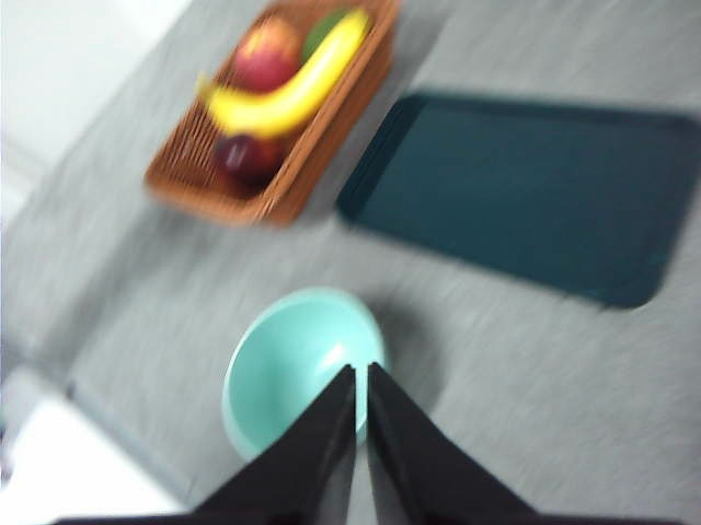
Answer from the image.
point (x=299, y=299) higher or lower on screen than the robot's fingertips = higher
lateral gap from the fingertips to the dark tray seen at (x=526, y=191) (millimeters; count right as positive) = +128
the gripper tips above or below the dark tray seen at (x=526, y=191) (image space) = below
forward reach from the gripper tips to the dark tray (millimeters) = 271
